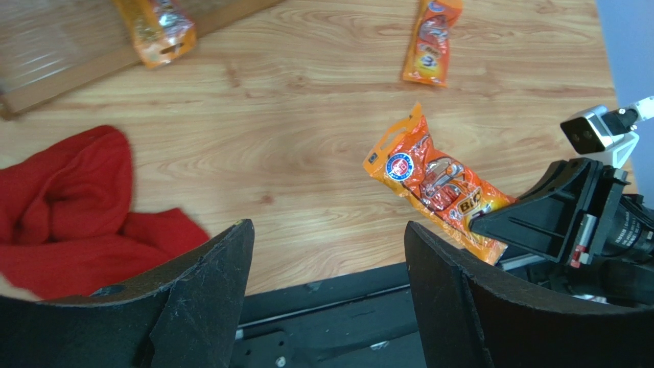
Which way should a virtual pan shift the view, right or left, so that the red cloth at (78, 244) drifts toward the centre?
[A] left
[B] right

A

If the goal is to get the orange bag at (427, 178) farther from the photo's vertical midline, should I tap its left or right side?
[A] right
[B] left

B

